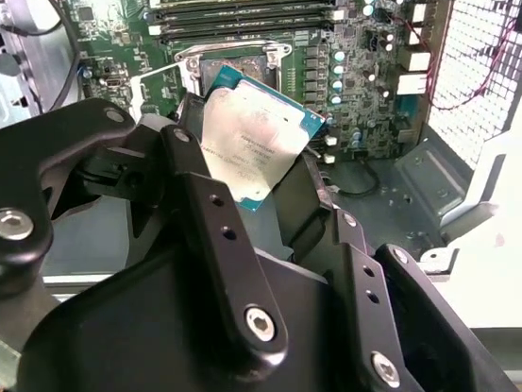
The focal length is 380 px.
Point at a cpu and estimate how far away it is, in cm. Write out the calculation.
Location: (250, 142)
Edges: (203, 117), (291, 165)
Span in the image = √((291 − 203)² + (165 − 117)²) = 100 px
Real span ≈ 4.2 cm
Distance from the camera = focal length × real span ÷ span in the image = 380 × 4.2 ÷ 100 = 16.0 cm
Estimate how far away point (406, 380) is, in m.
0.069
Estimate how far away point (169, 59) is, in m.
0.335
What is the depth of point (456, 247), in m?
0.245
